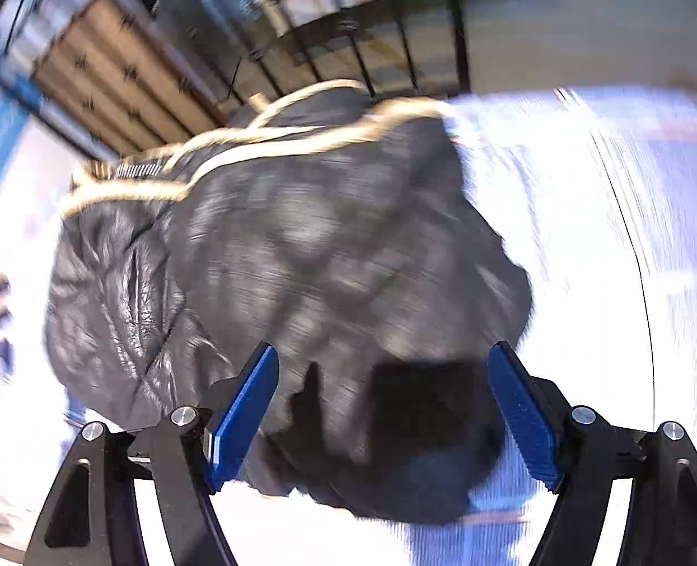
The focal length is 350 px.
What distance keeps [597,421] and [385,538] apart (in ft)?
0.83

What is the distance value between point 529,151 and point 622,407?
0.26 m

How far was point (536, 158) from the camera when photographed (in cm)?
29.4

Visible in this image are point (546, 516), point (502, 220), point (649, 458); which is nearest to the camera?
point (649, 458)

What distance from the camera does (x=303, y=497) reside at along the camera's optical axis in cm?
26.8

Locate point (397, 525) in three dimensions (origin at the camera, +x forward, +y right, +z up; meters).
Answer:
(0.238, 0.035, -0.208)

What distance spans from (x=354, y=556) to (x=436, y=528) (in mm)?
81

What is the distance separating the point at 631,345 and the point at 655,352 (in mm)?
29

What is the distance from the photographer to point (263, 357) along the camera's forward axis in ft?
0.38

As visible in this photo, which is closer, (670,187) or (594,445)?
(594,445)

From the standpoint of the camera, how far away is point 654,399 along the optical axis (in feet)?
0.65

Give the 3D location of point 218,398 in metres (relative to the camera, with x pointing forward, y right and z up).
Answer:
(0.092, -0.038, -0.034)

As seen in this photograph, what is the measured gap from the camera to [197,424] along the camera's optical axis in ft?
0.26

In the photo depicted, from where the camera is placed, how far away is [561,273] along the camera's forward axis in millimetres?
261

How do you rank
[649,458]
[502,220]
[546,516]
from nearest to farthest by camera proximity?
[649,458], [546,516], [502,220]

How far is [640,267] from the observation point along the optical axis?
0.23 metres

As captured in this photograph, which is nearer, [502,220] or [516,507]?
[516,507]

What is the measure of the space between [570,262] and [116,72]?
1028 mm

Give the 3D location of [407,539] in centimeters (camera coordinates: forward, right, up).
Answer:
(23.1, 4.3, -22.1)

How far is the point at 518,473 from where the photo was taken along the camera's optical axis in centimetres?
22.4

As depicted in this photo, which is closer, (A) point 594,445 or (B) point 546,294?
(A) point 594,445

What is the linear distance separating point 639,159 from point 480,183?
7.64 inches

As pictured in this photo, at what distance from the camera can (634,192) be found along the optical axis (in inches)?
9.87
